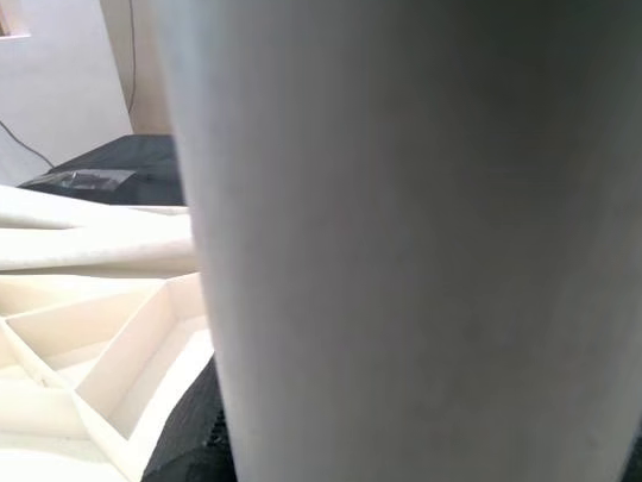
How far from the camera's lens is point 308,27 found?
5.1 centimetres

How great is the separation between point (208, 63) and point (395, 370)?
42 mm

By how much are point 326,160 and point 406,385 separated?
0.028 m

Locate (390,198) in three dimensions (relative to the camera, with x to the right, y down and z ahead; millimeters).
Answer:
(7, -5, 52)

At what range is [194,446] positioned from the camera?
6.2cm

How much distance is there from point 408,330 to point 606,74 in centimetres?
3.4

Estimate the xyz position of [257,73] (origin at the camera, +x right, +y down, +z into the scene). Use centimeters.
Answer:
(-0.7, -1.8, 5.3)

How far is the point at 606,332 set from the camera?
0.054 m

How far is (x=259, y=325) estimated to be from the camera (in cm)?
6.1

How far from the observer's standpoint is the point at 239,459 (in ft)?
0.212

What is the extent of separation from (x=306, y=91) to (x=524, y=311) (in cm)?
3.4

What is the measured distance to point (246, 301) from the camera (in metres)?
0.061

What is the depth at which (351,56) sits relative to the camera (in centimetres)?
5.0

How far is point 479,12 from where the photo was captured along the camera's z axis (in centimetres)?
4.6

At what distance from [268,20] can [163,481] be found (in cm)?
5.5

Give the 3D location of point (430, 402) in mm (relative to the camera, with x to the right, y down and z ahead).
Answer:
(13, 19, 56)

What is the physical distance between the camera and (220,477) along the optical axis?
60 millimetres
